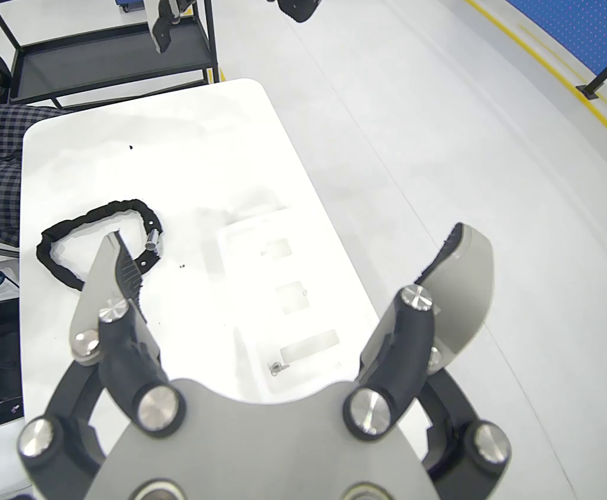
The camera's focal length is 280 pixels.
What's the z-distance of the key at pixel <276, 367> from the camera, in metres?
0.457 metres
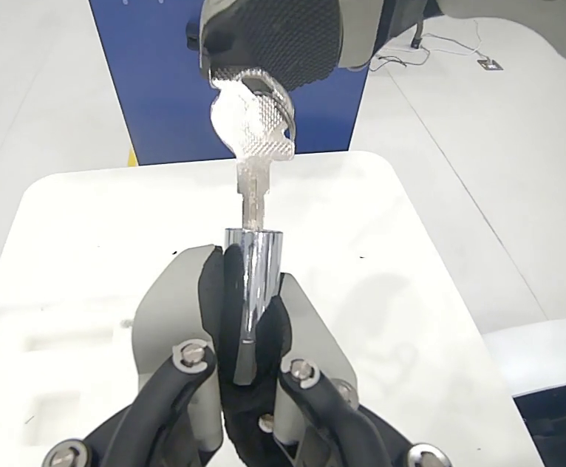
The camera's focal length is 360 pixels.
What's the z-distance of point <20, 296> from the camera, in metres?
0.369 metres
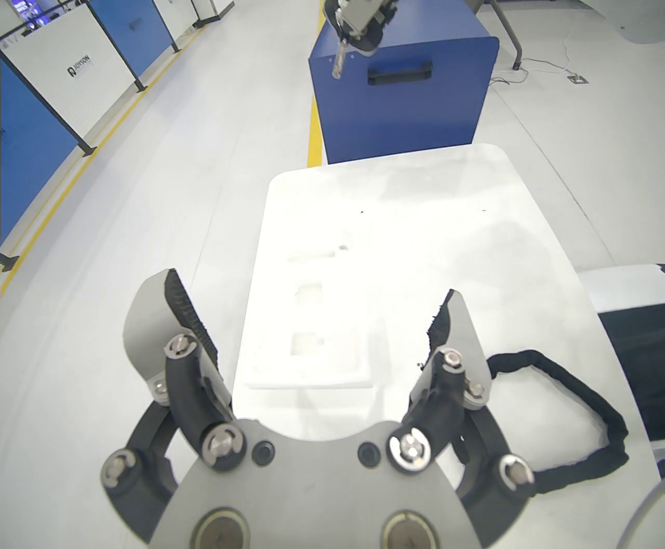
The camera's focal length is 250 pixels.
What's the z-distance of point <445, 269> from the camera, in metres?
0.456 metres
